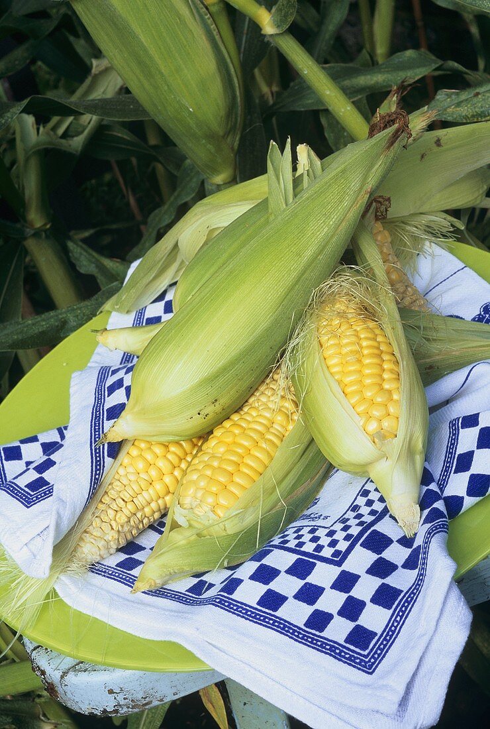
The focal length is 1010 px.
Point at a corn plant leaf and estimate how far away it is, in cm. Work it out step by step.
Location: (361, 79)
Endpoints: (272, 106), (438, 59)
Size in pixels = √((438 - 272)² + (106 - 59)²) = 173 px
Actual size ≈ 14.4 cm
Depth = focal length × actual size / size in pixels = 1010 × 14.4 / 173 = 84.1 cm
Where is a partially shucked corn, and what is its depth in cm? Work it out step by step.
Location: (238, 488)
Endpoints: (138, 591), (297, 403)
Size in pixels = √((297 - 138)² + (591 - 403)²) = 246 px
Actual size ≈ 14.8 cm
Depth = focal length × actual size / size in pixels = 1010 × 14.8 / 246 = 60.8 cm
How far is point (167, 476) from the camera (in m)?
0.640
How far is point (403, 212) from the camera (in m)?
0.755
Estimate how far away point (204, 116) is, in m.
0.739
